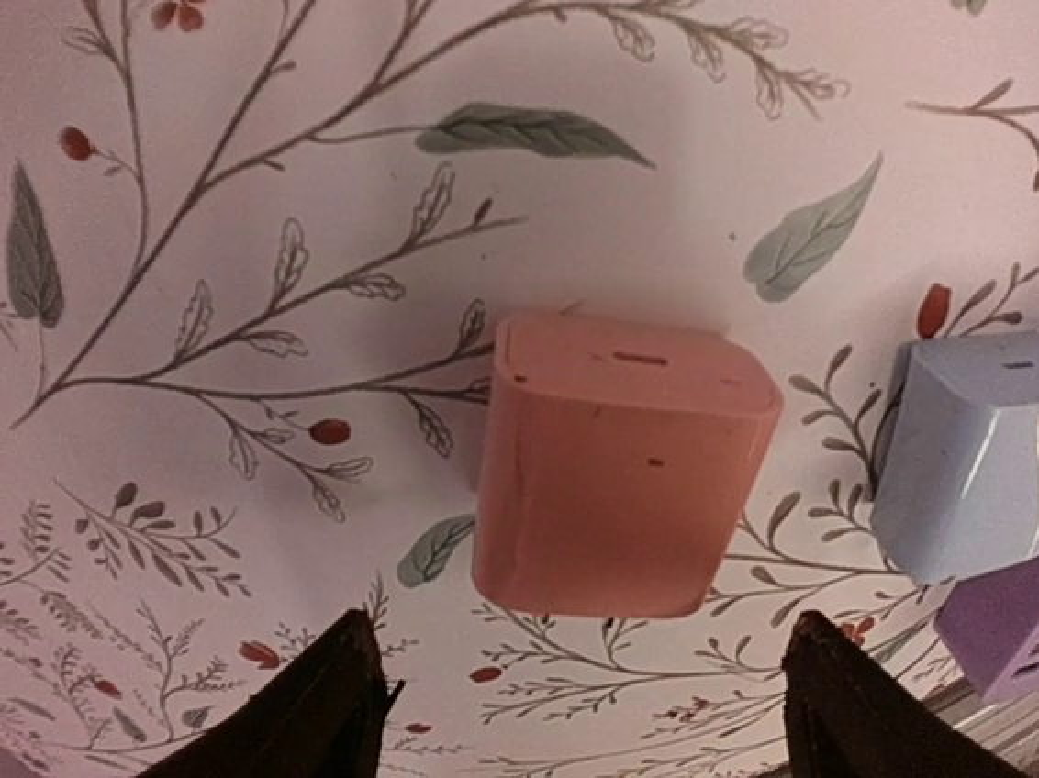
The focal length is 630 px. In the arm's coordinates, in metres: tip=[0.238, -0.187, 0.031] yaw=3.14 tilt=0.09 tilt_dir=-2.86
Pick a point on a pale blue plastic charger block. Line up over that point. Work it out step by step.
Pale blue plastic charger block: at (1001, 411)
Where the gripper would land: (582, 630)
Error right in the image ≈ 0.070 m
Error up in the image ≈ 0.037 m
Image right, in the arm's axes = (cos(yaw), sin(yaw)) = (cos(3.14), sin(3.14)) = (-1.000, 0.002)
Image up, in the arm's axes = (-sin(yaw), cos(yaw)) = (-0.002, -1.000)
Move = error right * image right + error up * image up = 0.070 * (-1.000, 0.002) + 0.037 * (-0.002, -1.000) = (-0.070, -0.037) m
Goal = tip + move = (0.238, -0.187) + (-0.070, -0.037) = (0.168, -0.224) m
Length of the move = sqrt((-0.070)^2 + (-0.037)^2) = 0.079 m
Lined up before moving (within 0.02 m)? 0.079 >= 0.02, so no
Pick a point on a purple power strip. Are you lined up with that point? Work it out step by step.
Purple power strip: at (1021, 626)
Where the gripper would land: (582, 630)
Error right in the image ≈ 0.109 m
Error up in the image ≈ -0.029 m
Image right, in the arm's axes = (cos(yaw), sin(yaw)) = (cos(3.14), sin(3.14)) = (-1.000, 0.002)
Image up, in the arm's axes = (-sin(yaw), cos(yaw)) = (-0.002, -1.000)
Move = error right * image right + error up * image up = 0.109 * (-1.000, 0.002) + (-0.029) * (-0.002, -1.000) = (-0.109, 0.029) m
Goal = tip + move = (0.238, -0.187) + (-0.109, 0.029) = (0.129, -0.158) m
Length of the move = sqrt((-0.109)^2 + 0.029^2) = 0.113 m
Lined up (within 0.02 m)? 0.113 >= 0.02, so no
